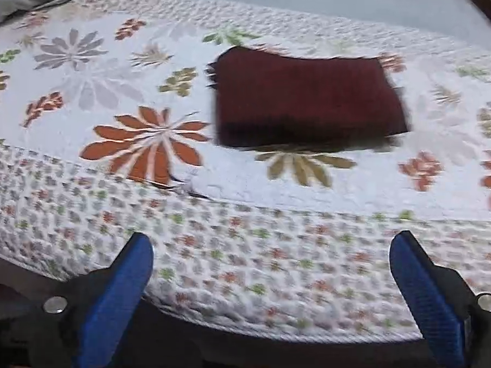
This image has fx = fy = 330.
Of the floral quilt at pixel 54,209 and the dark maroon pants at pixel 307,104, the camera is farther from the dark maroon pants.
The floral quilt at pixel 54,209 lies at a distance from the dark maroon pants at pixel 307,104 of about 37.6 cm.
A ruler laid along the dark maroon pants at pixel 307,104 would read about 30.1 cm.
